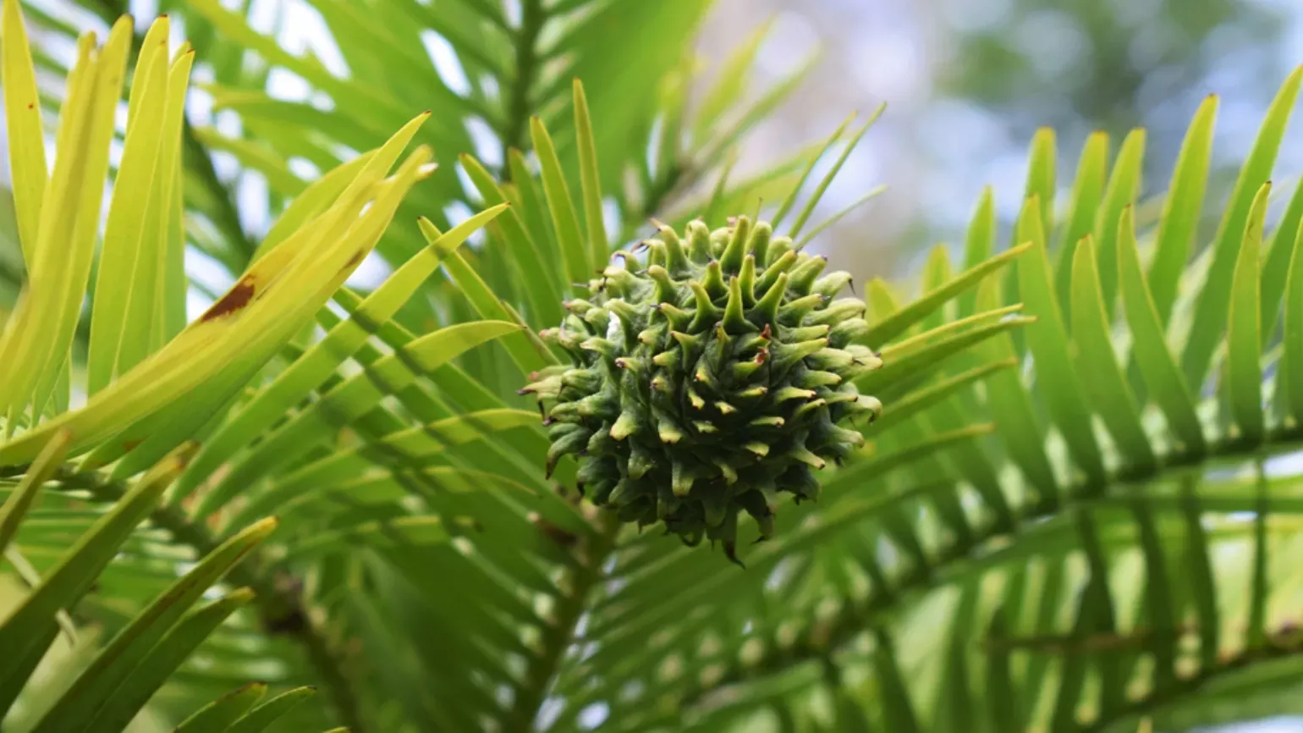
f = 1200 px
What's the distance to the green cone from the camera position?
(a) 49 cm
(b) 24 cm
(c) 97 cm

(b) 24 cm

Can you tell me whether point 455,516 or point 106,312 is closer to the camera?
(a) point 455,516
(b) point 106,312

(b) point 106,312

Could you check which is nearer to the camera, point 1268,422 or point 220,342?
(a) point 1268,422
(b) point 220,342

(b) point 220,342

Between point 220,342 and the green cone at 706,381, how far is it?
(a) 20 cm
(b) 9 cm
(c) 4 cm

(b) 9 cm

